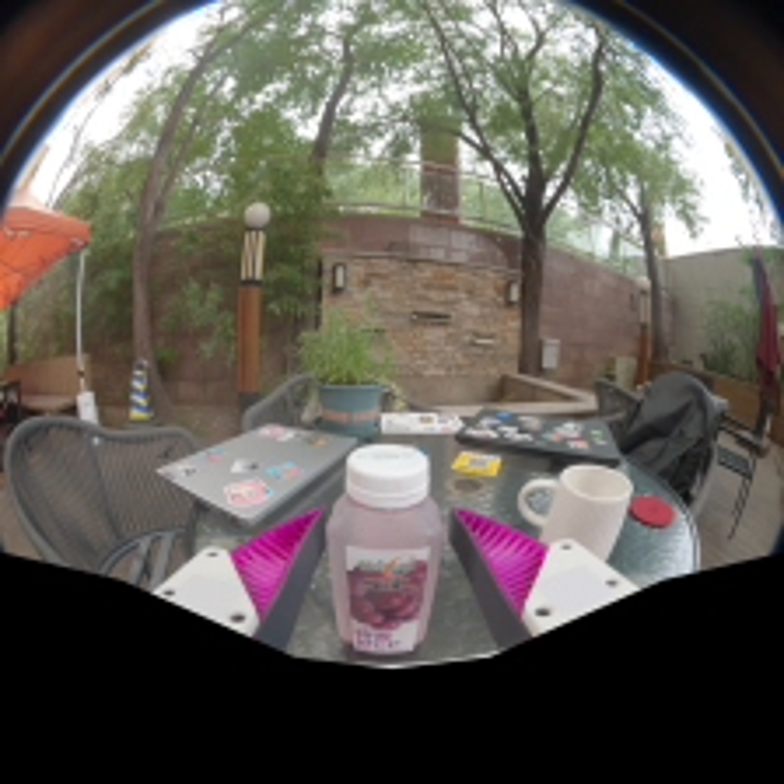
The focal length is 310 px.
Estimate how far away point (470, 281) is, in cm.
354.0
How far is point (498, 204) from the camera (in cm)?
342.4
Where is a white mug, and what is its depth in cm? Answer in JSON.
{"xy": [589, 505], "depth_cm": 22.2}
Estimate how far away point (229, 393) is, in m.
2.868
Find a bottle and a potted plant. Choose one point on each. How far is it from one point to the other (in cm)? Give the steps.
Bottle: pixel (386, 533), depth ≈ 12.7 cm
Potted plant: pixel (348, 362), depth ≈ 61.4 cm
Gap across the image ≈ 15.1 cm
Depth gap = 61.4 - 12.7 = 48.7 cm
Distance = sqrt(gap across the image^2 + depth gap^2) = sqrt(15.1^2 + 48.7^2) = 51.0 cm
